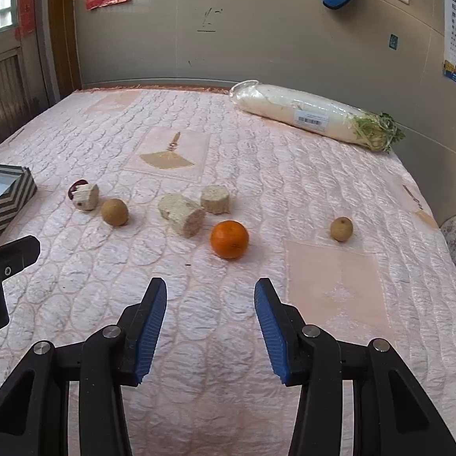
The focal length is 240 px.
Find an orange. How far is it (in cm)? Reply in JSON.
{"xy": [229, 236], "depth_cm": 19.2}
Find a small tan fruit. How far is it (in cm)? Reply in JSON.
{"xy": [341, 229], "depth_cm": 21.0}
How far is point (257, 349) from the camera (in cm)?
15.0
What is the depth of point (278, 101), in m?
0.37
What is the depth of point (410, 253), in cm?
20.5
